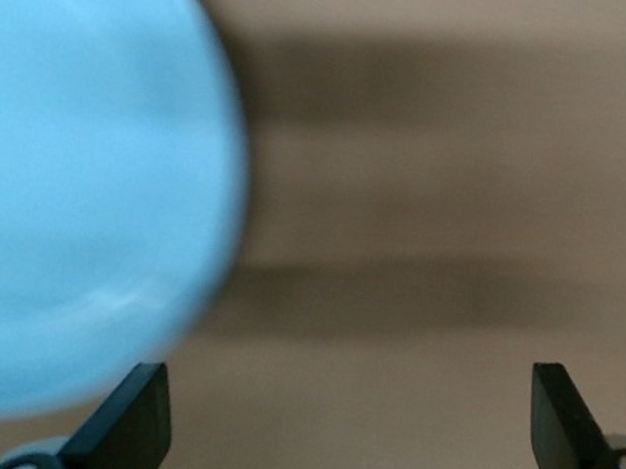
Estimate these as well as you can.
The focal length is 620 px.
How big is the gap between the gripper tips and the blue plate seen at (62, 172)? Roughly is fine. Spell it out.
one hundred twenty-three millimetres
